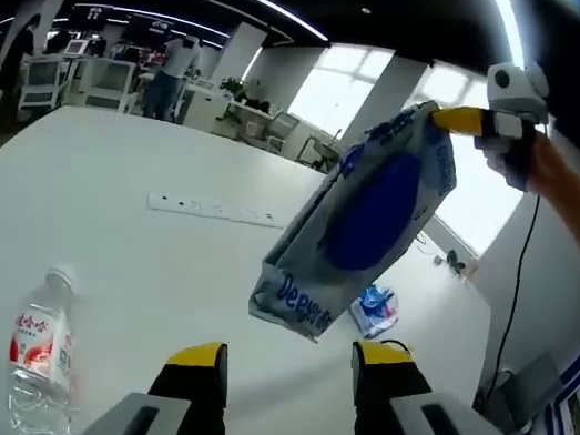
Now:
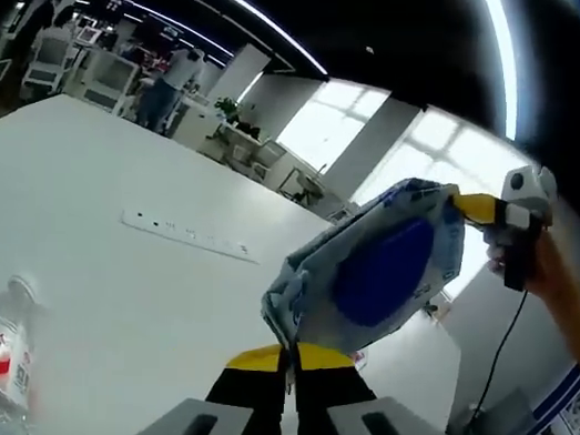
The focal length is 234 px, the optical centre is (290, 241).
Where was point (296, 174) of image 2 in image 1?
[312, 142]
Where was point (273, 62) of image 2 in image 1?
[270, 36]
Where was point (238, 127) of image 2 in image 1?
[247, 104]
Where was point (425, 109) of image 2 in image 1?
[432, 64]
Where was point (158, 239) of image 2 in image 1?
[185, 217]
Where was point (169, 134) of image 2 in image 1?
[179, 121]
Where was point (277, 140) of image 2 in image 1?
[288, 111]
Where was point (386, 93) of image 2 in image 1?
[390, 52]
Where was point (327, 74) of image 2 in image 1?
[328, 40]
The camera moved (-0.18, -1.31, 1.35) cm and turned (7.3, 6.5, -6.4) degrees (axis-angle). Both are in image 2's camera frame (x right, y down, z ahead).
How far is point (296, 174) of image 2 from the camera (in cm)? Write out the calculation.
Same point in image 1: (312, 142)
Lens distortion: too large to triangulate
Depth ≈ 317.1 cm
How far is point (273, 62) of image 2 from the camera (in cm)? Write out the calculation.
Same point in image 1: (270, 36)
Lens distortion: too large to triangulate
Depth ≈ 488.8 cm
